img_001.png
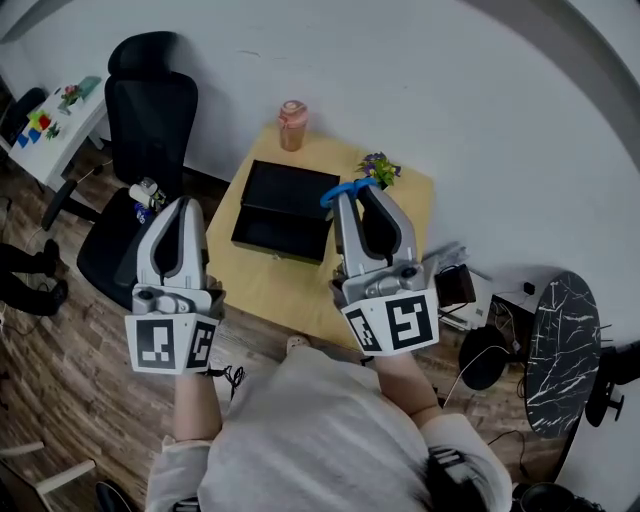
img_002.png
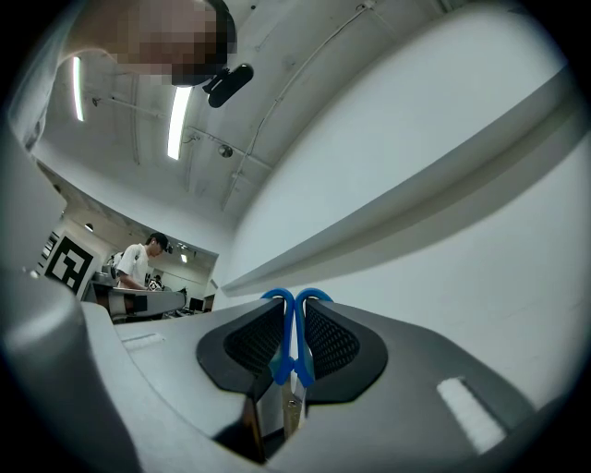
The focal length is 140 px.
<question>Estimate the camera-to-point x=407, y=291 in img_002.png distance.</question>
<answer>Somewhere near 34.0cm.</answer>
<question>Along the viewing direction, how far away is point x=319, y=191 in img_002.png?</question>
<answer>Approximately 67.0cm.</answer>
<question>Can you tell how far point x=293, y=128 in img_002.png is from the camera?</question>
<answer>Estimated at 146.0cm.</answer>
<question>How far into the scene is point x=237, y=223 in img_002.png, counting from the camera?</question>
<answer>About 289.6cm.</answer>
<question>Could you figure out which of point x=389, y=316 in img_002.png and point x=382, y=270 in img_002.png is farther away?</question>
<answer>Farther: point x=382, y=270 in img_002.png</answer>
